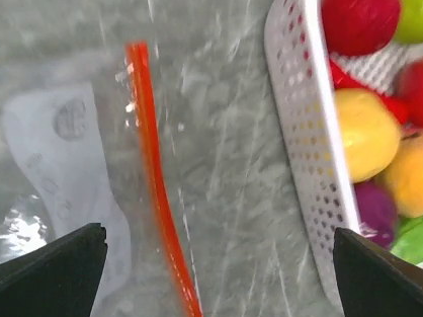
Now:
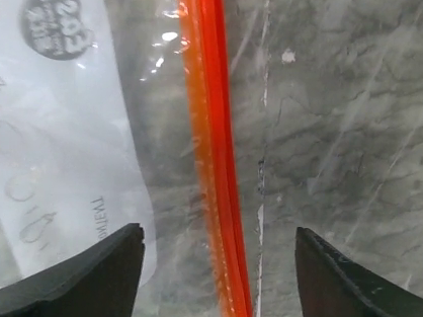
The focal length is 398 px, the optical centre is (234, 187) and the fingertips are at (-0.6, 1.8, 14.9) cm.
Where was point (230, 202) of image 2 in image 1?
[167, 214]
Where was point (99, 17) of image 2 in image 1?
[93, 116]
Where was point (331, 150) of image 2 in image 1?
[213, 173]
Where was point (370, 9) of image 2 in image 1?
[214, 99]
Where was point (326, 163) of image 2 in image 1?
[212, 181]
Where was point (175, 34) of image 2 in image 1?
[128, 121]
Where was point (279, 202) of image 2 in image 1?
[193, 209]
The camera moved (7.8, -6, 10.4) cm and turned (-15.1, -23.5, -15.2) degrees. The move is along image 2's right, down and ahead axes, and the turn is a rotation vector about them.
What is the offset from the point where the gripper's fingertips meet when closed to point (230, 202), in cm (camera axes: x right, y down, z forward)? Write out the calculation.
In image 1: (167, 214)
Lens distortion: small
Without the rotation = (167, 214) rotated by (15.1, 23.5, 15.2) degrees = (342, 111)
Disparity in x = 342 - 230 = 112 px
Pixels from centre = 342 - 234 = 108 px
Depth = (focal length × move right - pixels from centre × move ahead) / disparity = (398 × 7.8 - 108 × 10.4) / 112 = (3104.4 - 1123.2) / 112 = 1981.2 / 112 = 17.7 cm
Right of the camera = (x - centre x) × depth / focal length = (230 - 234) × 17.7 / 398 = -0.2 cm
Down from the camera = (y - centre y) × depth / focal length = (202 - 187) × 17.7 / 398 = 0.7 cm
Offset = (right, down, depth) - fingertips = (-0.2, 0.7, 17.7) - (-0.6, 1.8, 14.9) = (0.4, -1.1, 2.8) cm
Between the fingers? no
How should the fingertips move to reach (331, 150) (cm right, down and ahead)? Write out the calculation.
In image 1: (213, 173)
Lens distortion: small
Without the rotation = (213, 173) rotated by (15.1, 23.5, 15.2) degrees = (405, 77)
Disparity in x = 405 - 331 = 74 px
Pixels from centre = 405 - 234 = 171 px
Depth = (focal length × move right - pixels from centre × move ahead) / disparity = (398 × 7.8 - 171 × 10.4) / 74 = (3104.4 - 1778.4) / 74 = 1326 / 74 = 17.9 cm
Right of the camera = (x - centre x) × depth / focal length = (331 - 234) × 17.9 / 398 = 4.4 cm
Down from the camera = (y - centre y) × depth / focal length = (150 - 187) × 17.9 / 398 = -1.7 cm
Offset = (right, down, depth) - fingertips = (4.4, -1.7, 17.9) - (-0.6, 1.8, 14.9) = (5.0, -3.5, 3.0) cm
Between the fingers? no
